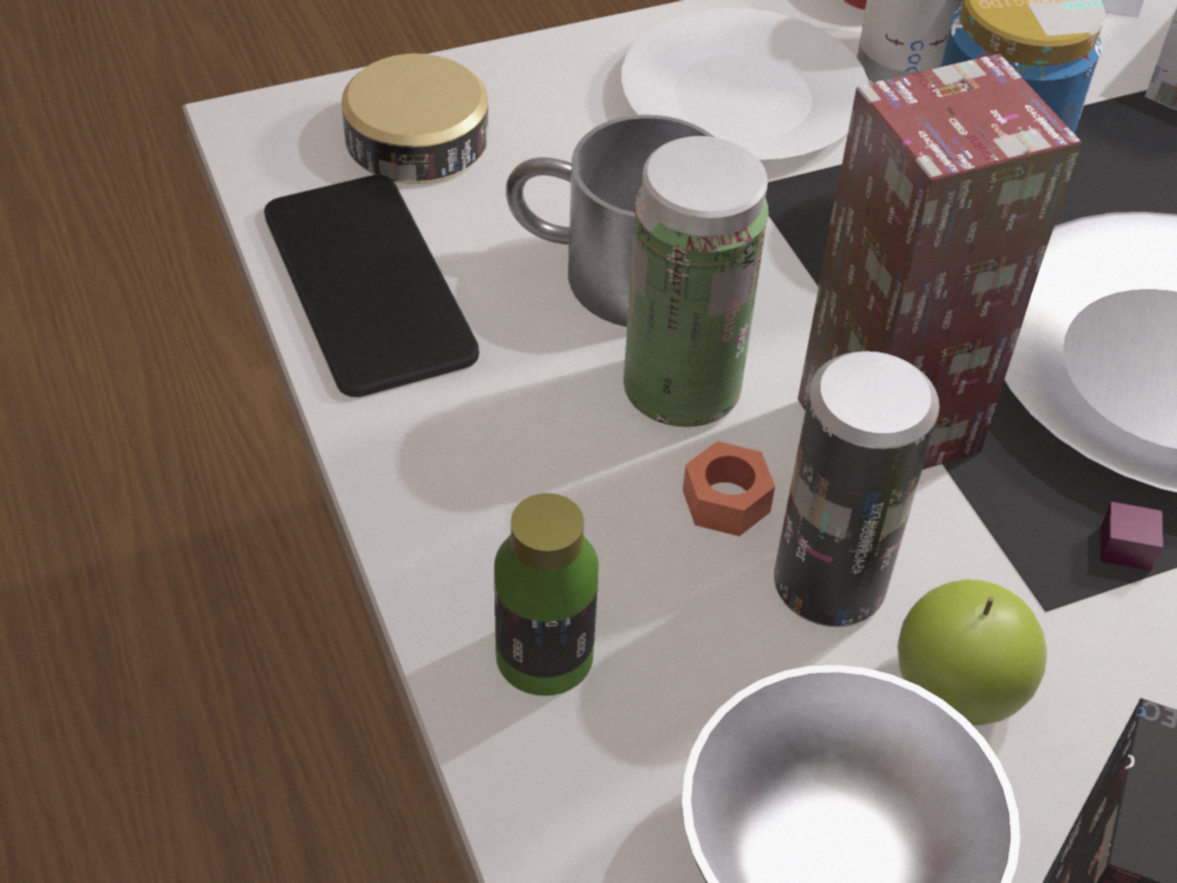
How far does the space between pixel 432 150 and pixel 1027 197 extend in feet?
1.208

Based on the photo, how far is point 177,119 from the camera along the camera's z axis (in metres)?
2.108

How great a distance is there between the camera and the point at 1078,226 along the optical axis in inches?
35.89

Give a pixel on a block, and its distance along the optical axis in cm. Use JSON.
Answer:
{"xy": [1131, 536], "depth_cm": 76.9}

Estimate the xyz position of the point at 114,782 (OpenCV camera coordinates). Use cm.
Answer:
(-42.9, 30.9, 148.2)

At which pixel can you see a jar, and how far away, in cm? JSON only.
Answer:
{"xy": [693, 280], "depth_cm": 74.8}

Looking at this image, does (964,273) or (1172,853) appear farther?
(964,273)

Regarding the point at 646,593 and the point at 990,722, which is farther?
the point at 646,593

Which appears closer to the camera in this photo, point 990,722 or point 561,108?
point 990,722

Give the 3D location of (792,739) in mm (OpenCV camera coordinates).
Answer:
(86, 126, 693)

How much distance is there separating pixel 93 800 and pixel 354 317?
787 mm

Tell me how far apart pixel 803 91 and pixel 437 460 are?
365 millimetres

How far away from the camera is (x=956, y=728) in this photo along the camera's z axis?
2.197ft

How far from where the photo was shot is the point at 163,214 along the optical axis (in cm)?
198.7

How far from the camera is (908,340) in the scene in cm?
73.2

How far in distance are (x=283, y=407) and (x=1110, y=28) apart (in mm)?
1010

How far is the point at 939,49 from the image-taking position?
100.4 cm

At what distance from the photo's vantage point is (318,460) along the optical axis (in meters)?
0.812

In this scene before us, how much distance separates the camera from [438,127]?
0.929m
